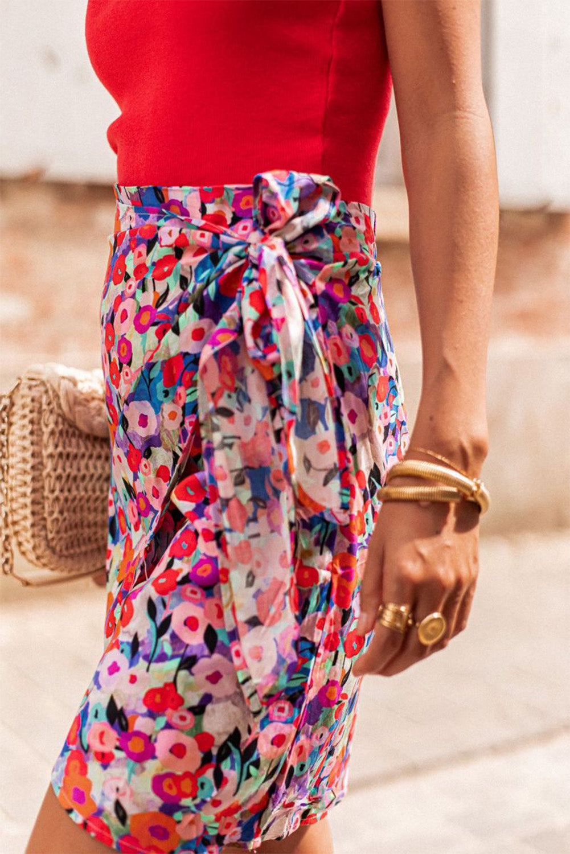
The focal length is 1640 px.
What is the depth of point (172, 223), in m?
1.170
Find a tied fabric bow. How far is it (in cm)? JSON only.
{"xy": [264, 418], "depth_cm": 111.9}
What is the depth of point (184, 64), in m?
1.145
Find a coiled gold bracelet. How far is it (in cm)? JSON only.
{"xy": [435, 493], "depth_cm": 105.0}
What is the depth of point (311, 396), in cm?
113.1
